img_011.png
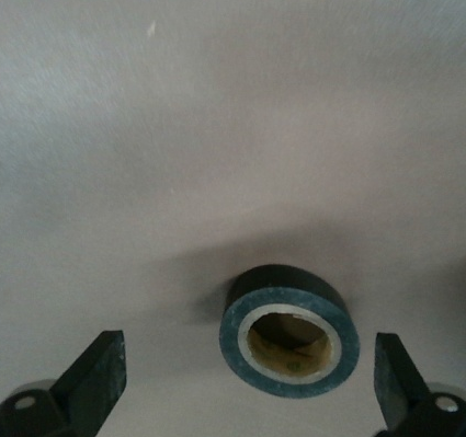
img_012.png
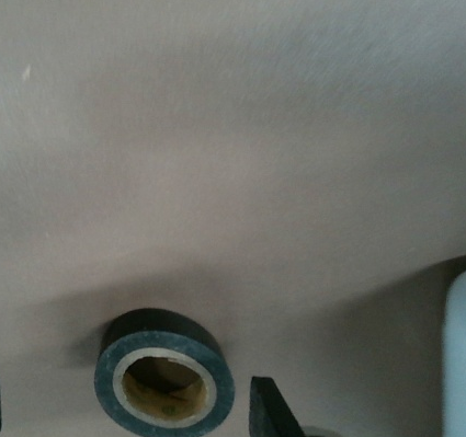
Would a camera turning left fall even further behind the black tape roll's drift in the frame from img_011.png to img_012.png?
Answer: no
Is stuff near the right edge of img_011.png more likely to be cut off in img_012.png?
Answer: no
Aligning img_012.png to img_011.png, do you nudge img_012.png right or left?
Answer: right
